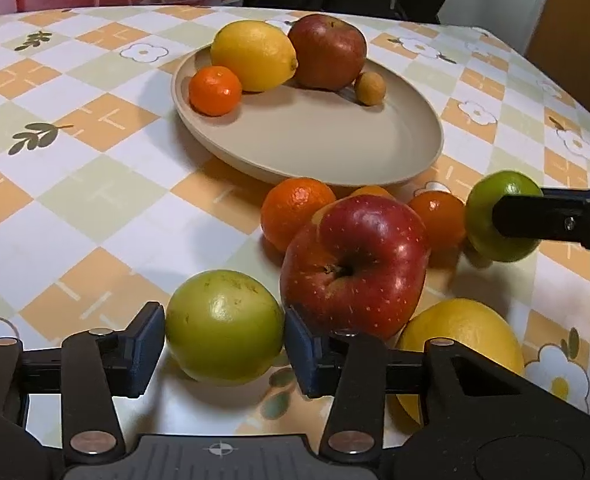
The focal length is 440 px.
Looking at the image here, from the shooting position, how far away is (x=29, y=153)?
0.240 m

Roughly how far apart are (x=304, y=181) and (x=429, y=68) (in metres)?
0.311

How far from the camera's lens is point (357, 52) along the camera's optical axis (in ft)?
1.047

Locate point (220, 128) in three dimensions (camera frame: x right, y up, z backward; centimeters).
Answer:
(-4.9, 7.4, -28.4)

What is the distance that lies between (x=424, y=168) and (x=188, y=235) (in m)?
0.148

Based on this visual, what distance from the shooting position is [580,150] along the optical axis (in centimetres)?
40.2

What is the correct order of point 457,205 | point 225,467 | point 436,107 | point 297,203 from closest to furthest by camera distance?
1. point 225,467
2. point 297,203
3. point 457,205
4. point 436,107

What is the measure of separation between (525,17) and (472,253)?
1.381 meters

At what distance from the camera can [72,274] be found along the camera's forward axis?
19.4 centimetres

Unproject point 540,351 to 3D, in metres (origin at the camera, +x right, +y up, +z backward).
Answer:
(0.145, -0.066, -0.221)

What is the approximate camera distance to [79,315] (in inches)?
7.15

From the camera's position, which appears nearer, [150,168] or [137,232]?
[137,232]

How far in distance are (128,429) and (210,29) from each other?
0.389m

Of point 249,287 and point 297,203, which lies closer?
point 249,287

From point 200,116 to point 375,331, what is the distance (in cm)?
19.7

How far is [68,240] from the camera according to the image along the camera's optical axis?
20.6 centimetres

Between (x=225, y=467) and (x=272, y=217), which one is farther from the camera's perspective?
(x=272, y=217)

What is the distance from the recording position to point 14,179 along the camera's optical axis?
223 millimetres

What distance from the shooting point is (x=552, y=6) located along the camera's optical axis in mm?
712

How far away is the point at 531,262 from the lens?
0.883 feet

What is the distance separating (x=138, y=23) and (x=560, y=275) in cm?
44.6

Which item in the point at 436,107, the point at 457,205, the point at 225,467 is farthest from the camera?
the point at 436,107

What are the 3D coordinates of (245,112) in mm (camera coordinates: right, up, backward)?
(-34, 91, -303)
